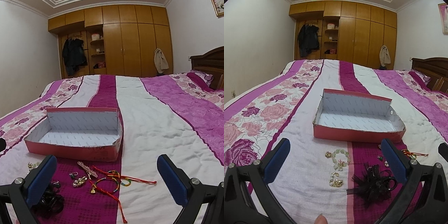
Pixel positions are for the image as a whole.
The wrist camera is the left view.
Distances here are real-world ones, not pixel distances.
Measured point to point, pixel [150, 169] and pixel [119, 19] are 297.9 centimetres apart.
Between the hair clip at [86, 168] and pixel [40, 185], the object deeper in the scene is the hair clip at [86, 168].
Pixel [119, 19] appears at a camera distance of 217.8 centimetres.
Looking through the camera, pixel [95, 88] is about 118.2 centimetres away.
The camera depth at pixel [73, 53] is 284.3 centimetres.
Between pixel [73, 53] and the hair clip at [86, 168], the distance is 324.0 centimetres.
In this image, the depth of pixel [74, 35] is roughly 279.8 centimetres.
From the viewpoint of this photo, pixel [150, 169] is 23.5 centimetres away.
